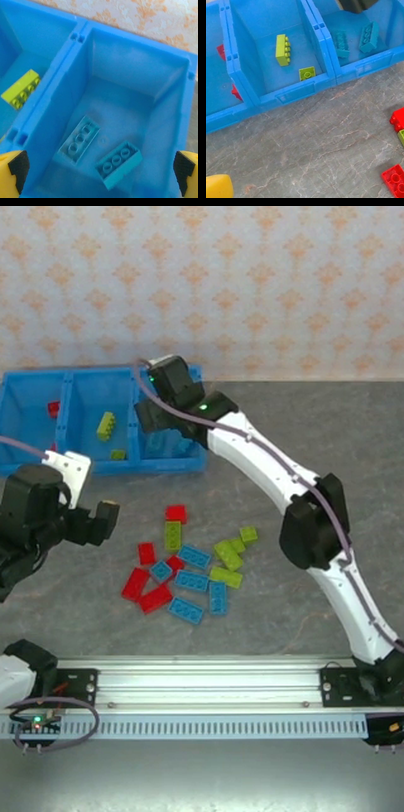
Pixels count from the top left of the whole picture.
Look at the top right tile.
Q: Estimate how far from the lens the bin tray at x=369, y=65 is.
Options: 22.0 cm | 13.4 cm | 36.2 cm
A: 36.2 cm
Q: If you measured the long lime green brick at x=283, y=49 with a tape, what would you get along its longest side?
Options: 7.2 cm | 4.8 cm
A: 7.2 cm
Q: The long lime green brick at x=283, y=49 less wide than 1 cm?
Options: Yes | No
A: No
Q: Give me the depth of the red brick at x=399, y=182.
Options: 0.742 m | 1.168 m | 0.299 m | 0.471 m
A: 0.299 m
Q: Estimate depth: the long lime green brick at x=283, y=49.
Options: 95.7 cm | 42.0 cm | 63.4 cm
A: 42.0 cm
